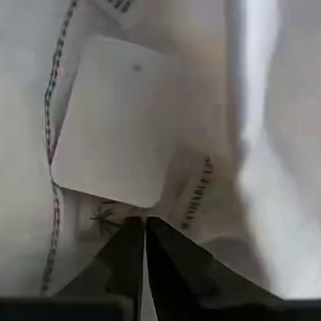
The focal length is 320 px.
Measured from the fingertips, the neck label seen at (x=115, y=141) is 1.2 inches away.
